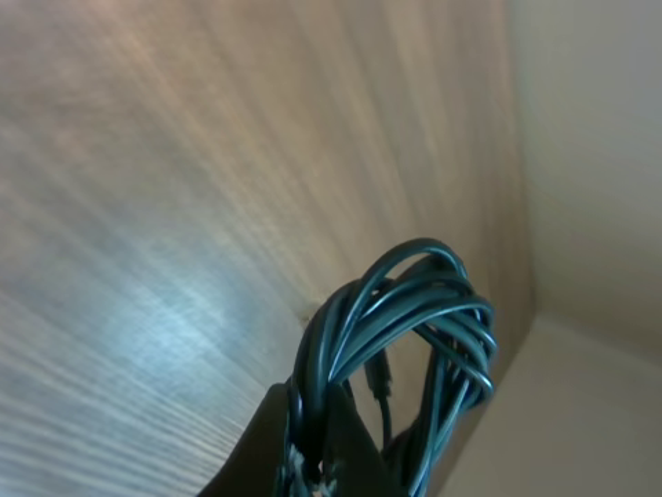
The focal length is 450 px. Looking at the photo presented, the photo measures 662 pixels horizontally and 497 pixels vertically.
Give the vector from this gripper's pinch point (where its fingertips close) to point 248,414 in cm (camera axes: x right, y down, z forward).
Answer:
(-6.5, 10.8, 28.2)

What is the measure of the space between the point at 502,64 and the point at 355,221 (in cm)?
28.3

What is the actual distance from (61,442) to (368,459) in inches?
10.65

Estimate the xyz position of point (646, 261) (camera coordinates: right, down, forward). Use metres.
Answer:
(0.467, 0.020, 0.680)

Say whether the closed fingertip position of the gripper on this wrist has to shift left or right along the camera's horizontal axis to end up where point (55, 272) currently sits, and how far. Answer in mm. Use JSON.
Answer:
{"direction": "left", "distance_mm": 140}

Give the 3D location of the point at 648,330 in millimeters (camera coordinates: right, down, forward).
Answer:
(553, 143, 799)

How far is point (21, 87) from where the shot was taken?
195mm

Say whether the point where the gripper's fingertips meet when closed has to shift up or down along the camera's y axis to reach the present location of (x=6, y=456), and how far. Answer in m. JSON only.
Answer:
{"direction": "down", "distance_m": 0.081}

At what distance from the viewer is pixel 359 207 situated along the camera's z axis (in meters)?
0.405

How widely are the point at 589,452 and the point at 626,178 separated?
50.9 centimetres

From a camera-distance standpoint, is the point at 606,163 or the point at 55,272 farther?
the point at 606,163

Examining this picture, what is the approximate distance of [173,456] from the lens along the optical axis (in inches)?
12.87

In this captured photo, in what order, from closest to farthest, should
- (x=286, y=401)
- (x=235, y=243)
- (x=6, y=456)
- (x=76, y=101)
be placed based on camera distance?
1. (x=286, y=401)
2. (x=76, y=101)
3. (x=6, y=456)
4. (x=235, y=243)

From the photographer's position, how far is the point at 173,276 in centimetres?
28.3

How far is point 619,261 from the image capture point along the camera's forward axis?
2.322 ft

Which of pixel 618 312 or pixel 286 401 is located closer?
pixel 286 401

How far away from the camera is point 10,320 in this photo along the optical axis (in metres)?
0.219

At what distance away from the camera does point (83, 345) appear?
0.252 metres

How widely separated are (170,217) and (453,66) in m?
0.328

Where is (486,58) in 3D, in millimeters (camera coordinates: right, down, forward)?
(169, -207, 495)

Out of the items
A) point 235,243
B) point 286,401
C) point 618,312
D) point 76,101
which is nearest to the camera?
point 286,401

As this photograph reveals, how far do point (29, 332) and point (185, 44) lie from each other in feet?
0.582

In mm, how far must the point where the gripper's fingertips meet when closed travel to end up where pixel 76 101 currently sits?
199

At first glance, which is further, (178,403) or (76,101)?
(178,403)

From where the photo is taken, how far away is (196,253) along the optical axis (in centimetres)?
29.1

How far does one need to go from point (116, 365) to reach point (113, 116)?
14.9cm

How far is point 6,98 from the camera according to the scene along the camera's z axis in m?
0.192
